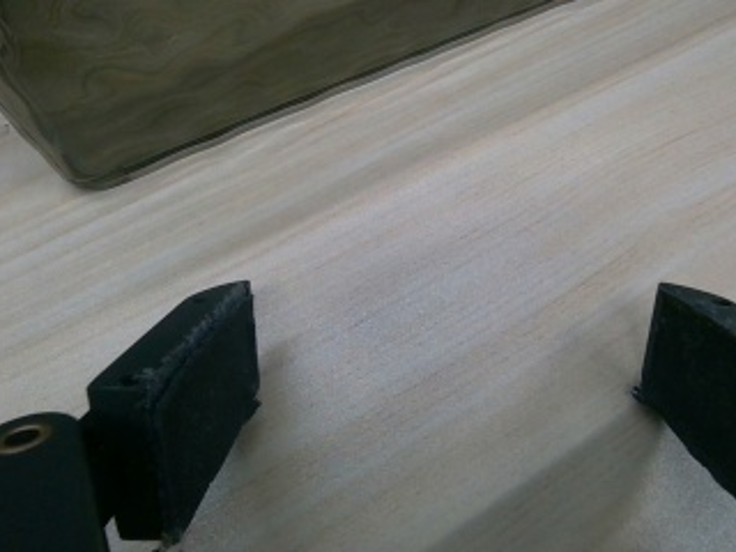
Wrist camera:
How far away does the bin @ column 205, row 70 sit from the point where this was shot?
roughly 0.125 meters

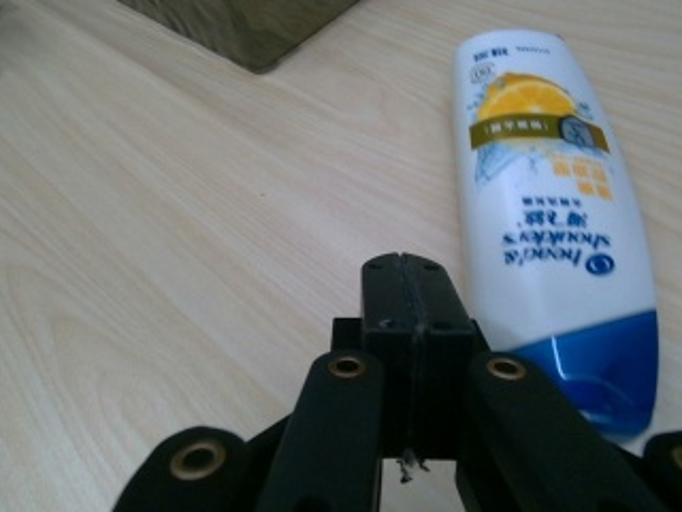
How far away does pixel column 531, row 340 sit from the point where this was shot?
roughly 0.128 meters

